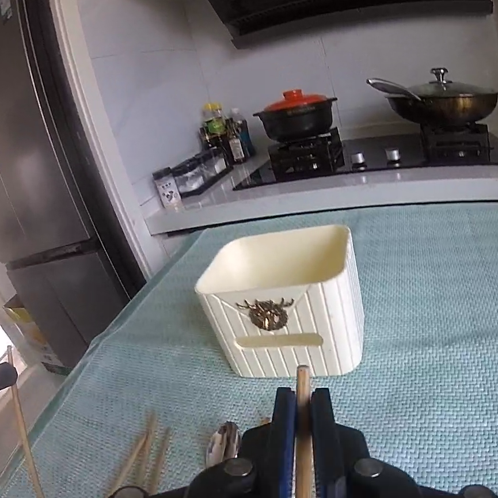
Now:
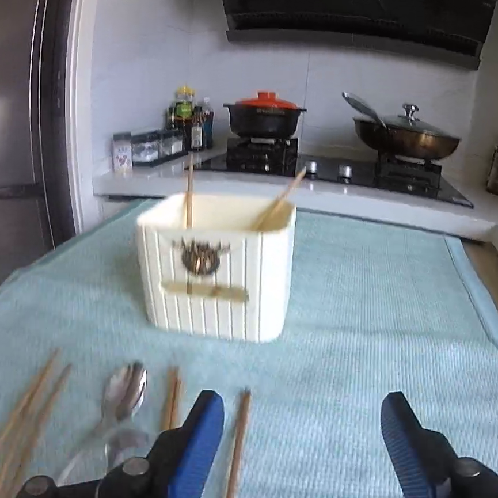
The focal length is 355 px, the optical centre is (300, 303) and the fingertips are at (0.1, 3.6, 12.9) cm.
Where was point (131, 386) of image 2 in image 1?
[229, 448]
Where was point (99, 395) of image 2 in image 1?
[201, 456]
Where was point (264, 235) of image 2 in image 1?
[323, 283]
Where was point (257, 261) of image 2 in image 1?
[322, 306]
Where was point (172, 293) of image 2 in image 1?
[249, 347]
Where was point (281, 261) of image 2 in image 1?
[345, 297]
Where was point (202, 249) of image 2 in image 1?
[267, 308]
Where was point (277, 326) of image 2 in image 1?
[356, 356]
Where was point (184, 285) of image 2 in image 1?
[258, 339]
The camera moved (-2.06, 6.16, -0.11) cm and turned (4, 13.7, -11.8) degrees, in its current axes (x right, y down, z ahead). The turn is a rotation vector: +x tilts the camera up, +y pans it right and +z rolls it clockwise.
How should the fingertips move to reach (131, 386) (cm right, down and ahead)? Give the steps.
In image 1: (229, 448)
Lens distortion: noticeable, but triangulation still works here
Without the rotation = (229, 448) rotated by (-4, -13.7, 11.8) degrees = (95, 464)
Parallax in y = 464 − 386 = 78 px
Pixels from centre = 464 − 303 = 161 px
Depth = (focal length × move down − pixels from centre × move ahead) ÷ parallax = (355 × 6.16 − 161 × (-0.11)) ÷ 78 = (2186.8 − (-17.71)) ÷ 78 = 2204.51 ÷ 78 = 28.3 cm
Right of the camera ≈ -15.0 cm
Down from the camera ≈ 7.4 cm
Offset = (right, down, depth) − fingertips = (-15.0, 7.4, 28.3) − (0.1, 3.6, 12.9) = (-15.1, 3.8, 15.4) cm
Between the fingers? no
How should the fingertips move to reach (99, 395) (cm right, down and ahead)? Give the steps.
In image 1: (201, 456)
Lens distortion: noticeable, but triangulation still works here
Without the rotation = (201, 456) rotated by (-4, -13.7, 11.8) degrees = (58, 470)
Parallax in y = 470 − 395 = 75 px
Pixels from centre = 470 − 303 = 167 px
Depth = (focal length × move down − pixels from centre × move ahead) ÷ parallax = (355 × 6.16 − 167 × (-0.11)) ÷ 75 = (2186.8 − (-18.37)) ÷ 75 = 2205.17 ÷ 75 = 29.4 cm
Right of the camera ≈ -19.4 cm
Down from the camera ≈ 8.9 cm
Offset = (right, down, depth) − fingertips = (-19.4, 8.9, 29.4) − (0.1, 3.6, 12.9) = (-19.5, 5.3, 16.5) cm
Between the fingers? no
